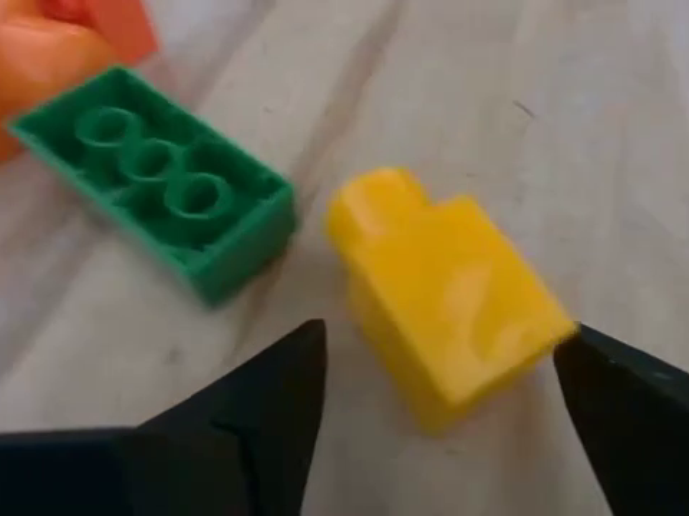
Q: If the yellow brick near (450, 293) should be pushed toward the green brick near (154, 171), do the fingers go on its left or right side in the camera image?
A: Right.
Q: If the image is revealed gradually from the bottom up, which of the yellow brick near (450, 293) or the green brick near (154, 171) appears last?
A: The green brick.
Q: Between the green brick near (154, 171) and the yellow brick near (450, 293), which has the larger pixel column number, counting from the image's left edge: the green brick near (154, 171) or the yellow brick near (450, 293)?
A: The yellow brick.
